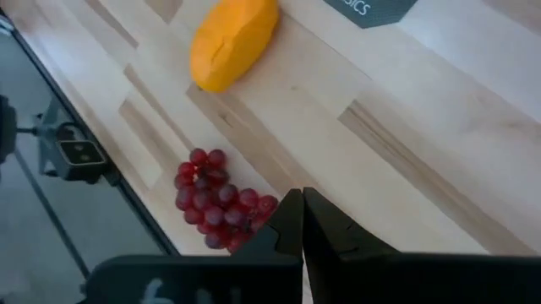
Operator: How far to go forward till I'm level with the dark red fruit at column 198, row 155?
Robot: around 16.1 cm
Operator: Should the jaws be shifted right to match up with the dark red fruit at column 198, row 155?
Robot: no
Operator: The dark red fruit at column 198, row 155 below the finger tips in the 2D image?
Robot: no
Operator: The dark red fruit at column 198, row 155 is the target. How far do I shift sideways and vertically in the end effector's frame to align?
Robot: 8.9 cm left / 4.0 cm down
